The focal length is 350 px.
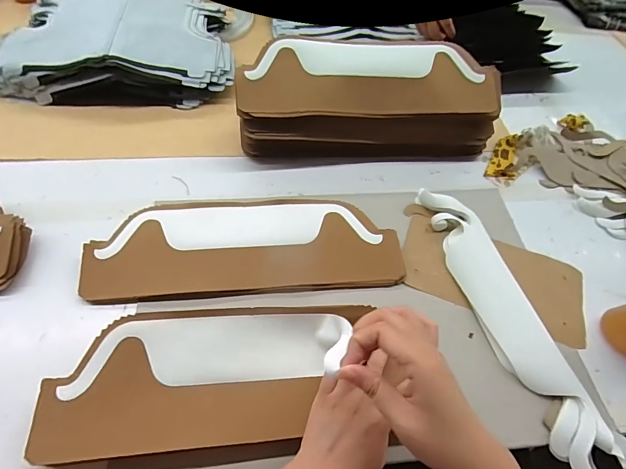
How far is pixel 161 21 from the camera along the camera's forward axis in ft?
2.192

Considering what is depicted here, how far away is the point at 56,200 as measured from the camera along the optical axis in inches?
20.65

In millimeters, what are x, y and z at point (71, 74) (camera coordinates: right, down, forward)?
(-407, -270, 597)

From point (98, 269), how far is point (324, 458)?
353mm

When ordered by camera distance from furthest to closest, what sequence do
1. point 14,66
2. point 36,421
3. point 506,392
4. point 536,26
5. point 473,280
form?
1. point 536,26
2. point 14,66
3. point 473,280
4. point 506,392
5. point 36,421

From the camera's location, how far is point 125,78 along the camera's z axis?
604mm

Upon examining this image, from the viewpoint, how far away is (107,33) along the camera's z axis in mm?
637

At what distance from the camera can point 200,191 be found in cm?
55.6

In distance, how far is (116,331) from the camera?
0.382 meters

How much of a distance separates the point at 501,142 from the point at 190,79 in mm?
568

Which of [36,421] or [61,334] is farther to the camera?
[61,334]

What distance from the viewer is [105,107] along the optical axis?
0.633 metres

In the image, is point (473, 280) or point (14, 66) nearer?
point (473, 280)

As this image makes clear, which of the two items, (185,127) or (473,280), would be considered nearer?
(473,280)

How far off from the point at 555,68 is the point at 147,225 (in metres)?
0.845

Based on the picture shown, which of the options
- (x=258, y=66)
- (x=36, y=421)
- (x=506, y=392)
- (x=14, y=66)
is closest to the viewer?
(x=36, y=421)

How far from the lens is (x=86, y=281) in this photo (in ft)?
1.469

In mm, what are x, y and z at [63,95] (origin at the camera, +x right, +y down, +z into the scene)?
(-438, -245, 622)

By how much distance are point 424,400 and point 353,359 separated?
57mm

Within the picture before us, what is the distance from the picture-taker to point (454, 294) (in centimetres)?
48.2

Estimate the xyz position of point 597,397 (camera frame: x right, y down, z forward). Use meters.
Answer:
(0.333, 0.190, 0.414)

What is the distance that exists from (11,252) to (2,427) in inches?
7.99

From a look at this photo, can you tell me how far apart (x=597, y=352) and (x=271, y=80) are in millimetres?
579
